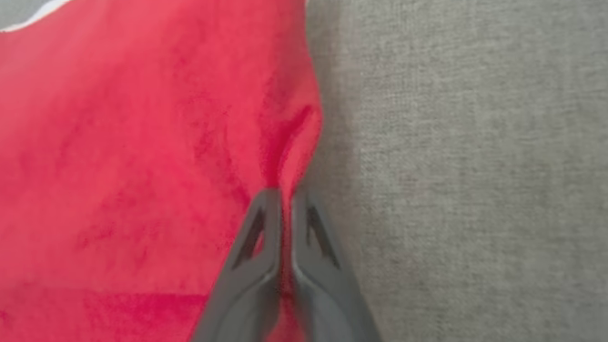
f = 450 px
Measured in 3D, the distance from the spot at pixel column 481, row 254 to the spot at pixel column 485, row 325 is two centimetres.
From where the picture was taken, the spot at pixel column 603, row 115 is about eleven centimetres away.
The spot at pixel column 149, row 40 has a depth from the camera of fifteen centimetres.
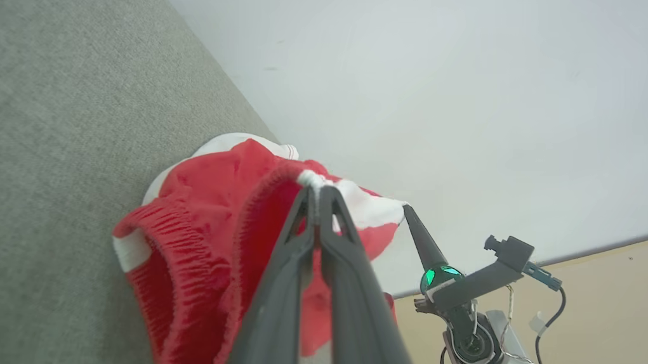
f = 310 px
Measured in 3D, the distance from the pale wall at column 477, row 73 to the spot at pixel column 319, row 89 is twenty-eight centimetres.
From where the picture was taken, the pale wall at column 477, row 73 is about fifty-five centimetres away.
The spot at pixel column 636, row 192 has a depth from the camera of eighty centimetres.
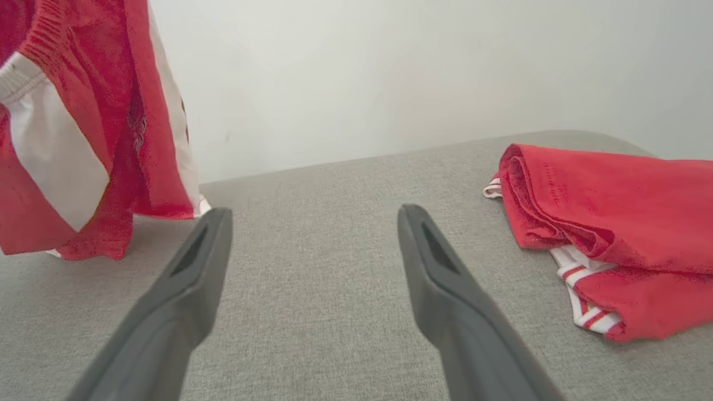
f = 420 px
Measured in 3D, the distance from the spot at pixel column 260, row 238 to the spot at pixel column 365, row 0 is thirty-seven centimetres.
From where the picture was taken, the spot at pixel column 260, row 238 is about thirty-four centimetres away.
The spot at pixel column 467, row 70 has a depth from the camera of sixty centimetres.
